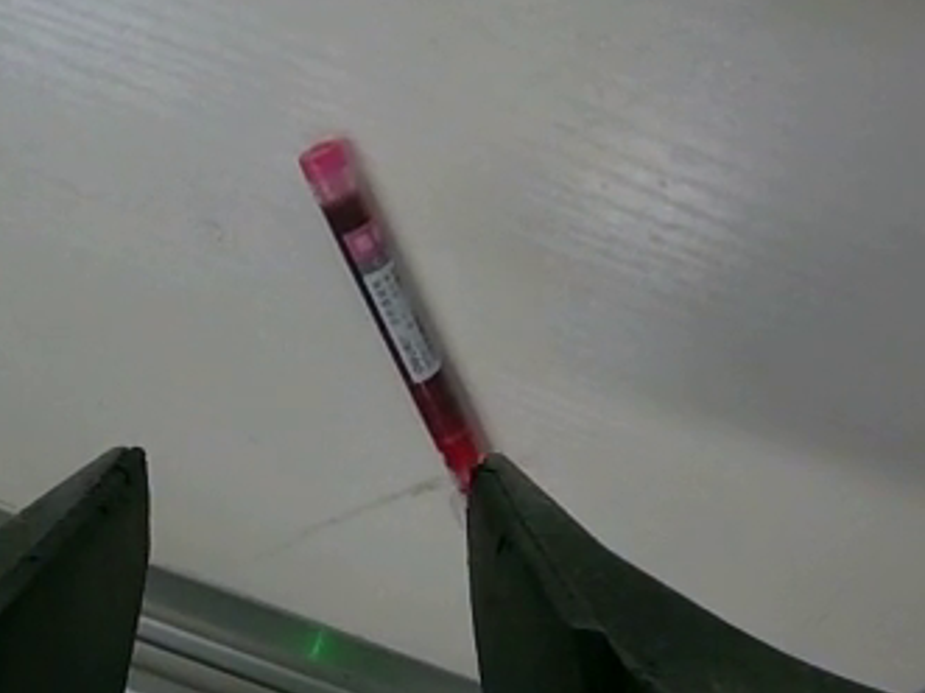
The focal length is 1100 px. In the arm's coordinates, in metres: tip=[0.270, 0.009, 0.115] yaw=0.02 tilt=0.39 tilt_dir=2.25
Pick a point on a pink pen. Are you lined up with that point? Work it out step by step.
Pink pen: at (331, 166)
Spot straight below the gripper: (439, 170)
Error right in the image ≈ -0.023 m
Error up in the image ≈ 0.000 m
Image right, in the arm's axes = (cos(yaw), sin(yaw)) = (cos(0.02), sin(0.02)) = (1.000, 0.020)
Image up, in the arm's axes = (-sin(yaw), cos(yaw)) = (-0.020, 1.000)
Move = error right × image right + error up × image up = -0.023 × (1.000, 0.020) + 0.000 × (-0.020, 1.000) = (-0.023, 0.000) m
New position = tip + move = (0.270, 0.009) + (-0.023, 0.000) = (0.247, 0.009) m
Distance to move = √((-0.023)² + 0.000²) = 0.023 m
Lined up (within 0.02 m)? 0.023 ≥ 0.02, so no
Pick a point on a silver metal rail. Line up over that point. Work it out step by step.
Silver metal rail: at (230, 669)
Spot straight below the gripper: (439, 170)
Error right in the image ≈ -0.061 m
Error up in the image ≈ -0.181 m
Image right, in the arm's axes = (cos(yaw), sin(yaw)) = (cos(0.02), sin(0.02)) = (1.000, 0.020)
Image up, in the arm's axes = (-sin(yaw), cos(yaw)) = (-0.020, 1.000)
Move = error right × image right + error up × image up = -0.061 × (1.000, 0.020) + (-0.181) × (-0.020, 1.000) = (-0.057, -0.182) m
New position = tip + move = (0.270, 0.009) + (-0.057, -0.182) = (0.213, -0.173) m
Distance to move = √((-0.057)² + (-0.182)²) = 0.191 m
Already lined up (within 0.02 m)? 0.191 ≥ 0.02, so no
